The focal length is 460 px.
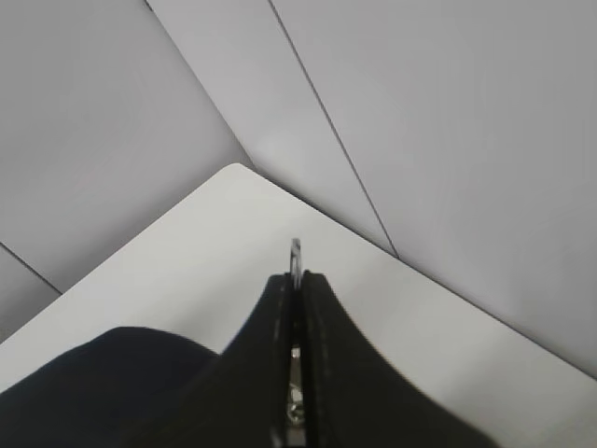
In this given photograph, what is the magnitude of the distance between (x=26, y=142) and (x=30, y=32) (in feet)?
0.467

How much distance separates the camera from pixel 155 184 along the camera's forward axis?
71.9 centimetres

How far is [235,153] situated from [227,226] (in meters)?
0.206

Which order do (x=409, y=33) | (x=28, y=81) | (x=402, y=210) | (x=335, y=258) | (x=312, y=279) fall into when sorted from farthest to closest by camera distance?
(x=28, y=81) > (x=335, y=258) > (x=402, y=210) > (x=409, y=33) > (x=312, y=279)

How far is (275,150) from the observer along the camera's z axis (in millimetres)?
556

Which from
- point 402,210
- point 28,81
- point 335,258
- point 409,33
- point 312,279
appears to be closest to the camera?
point 312,279

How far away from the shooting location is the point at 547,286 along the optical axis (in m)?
0.249

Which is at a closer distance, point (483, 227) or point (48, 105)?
point (483, 227)

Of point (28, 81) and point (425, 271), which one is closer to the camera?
point (425, 271)

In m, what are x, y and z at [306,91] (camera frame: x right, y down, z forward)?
(0.004, -0.086, 0.342)

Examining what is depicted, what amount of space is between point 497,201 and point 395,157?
0.077 meters

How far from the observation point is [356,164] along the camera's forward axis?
1.170 feet

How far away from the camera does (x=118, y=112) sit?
0.654m

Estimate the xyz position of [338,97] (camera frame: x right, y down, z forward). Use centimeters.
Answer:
(2.5, -7.2, 30.3)

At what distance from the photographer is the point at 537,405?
0.877 ft

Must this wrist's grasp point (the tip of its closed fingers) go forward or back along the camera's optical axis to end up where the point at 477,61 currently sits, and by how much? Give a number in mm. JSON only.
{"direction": "forward", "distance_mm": 58}

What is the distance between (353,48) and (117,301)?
47.5cm

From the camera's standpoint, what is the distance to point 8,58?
1.882ft

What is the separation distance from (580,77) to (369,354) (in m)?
0.123

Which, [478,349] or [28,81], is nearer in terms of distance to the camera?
[478,349]

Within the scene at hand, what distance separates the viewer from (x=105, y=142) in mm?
663

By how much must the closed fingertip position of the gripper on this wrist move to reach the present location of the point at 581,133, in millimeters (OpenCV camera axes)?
(100, -51, 41)

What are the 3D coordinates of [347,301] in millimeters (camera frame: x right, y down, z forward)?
(41, 83, 398)

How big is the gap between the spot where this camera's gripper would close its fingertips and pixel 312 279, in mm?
14

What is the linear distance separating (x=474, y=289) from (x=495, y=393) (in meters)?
0.072

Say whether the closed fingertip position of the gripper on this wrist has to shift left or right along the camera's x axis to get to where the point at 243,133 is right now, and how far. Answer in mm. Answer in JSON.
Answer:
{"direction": "left", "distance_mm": 81}

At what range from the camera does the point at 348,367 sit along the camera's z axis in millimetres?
76
